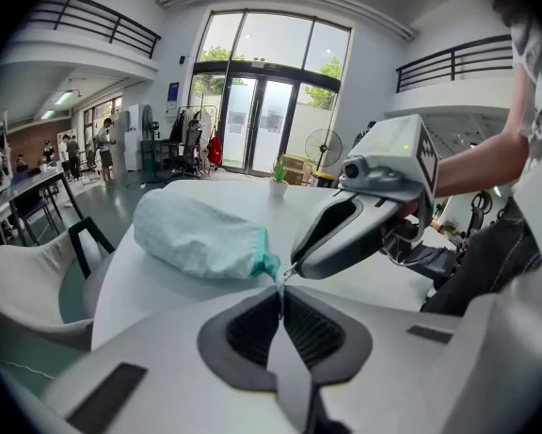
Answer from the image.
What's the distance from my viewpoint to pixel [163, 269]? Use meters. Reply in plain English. In camera coordinates, pixel [163, 269] has a depth of 0.16 meters.
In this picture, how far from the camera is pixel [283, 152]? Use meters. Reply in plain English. The z-distance from the camera to pixel [283, 152] is 3.13 meters.
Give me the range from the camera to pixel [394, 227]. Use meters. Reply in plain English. The distance from the camera to pixel [394, 227] comes out to 0.11 meters.
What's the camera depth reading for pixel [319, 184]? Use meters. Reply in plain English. The z-distance from the camera to pixel [319, 184] is 2.58 meters.
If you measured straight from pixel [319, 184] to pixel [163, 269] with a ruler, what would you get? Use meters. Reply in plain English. The 3D distance between pixel [319, 184] and pixel [163, 269] comes to 2.74 meters.
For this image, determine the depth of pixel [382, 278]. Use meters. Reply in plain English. From the viewpoint of this photo, pixel [382, 278] is 0.21 meters away.
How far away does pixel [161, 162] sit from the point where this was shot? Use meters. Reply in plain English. The camera sees pixel [161, 162] at a depth of 2.61 meters.
